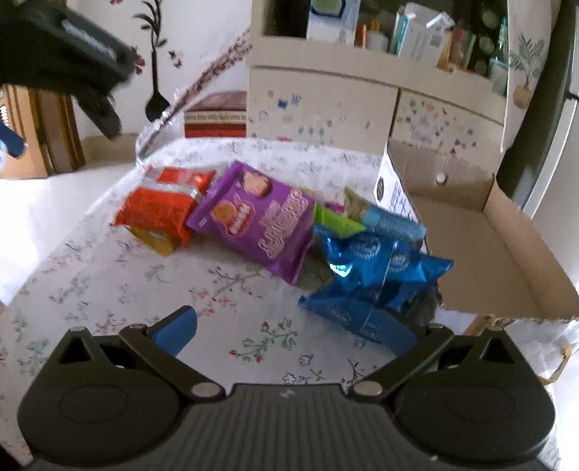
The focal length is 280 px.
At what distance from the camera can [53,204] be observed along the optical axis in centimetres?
78.8

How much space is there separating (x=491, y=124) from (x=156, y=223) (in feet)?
1.906

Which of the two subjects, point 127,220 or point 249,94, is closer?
point 127,220

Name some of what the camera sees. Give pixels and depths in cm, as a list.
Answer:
- red packet (157, 210): 24.4 cm
- open cardboard box (512, 231): 28.4 cm
- purple packet (261, 221): 24.8 cm

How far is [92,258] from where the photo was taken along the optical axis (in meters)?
0.239

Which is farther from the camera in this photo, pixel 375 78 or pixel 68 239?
pixel 375 78

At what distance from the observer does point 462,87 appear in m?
0.373

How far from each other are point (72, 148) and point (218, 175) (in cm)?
116.4

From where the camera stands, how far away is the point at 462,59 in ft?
1.291

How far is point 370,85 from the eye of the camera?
41.1cm

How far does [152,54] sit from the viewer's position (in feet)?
2.602

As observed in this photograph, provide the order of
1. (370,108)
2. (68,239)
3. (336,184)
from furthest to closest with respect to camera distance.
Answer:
(370,108) → (336,184) → (68,239)

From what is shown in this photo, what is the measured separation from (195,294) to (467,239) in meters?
0.320

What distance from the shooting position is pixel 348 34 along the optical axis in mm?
373

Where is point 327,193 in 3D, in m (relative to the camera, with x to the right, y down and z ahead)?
(0.051, -0.055, 0.361)

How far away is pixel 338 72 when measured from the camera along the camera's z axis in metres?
0.404

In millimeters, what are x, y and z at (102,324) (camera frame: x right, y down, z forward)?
(-156, 73, 183)

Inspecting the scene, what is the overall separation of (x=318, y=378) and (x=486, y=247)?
10.84 inches
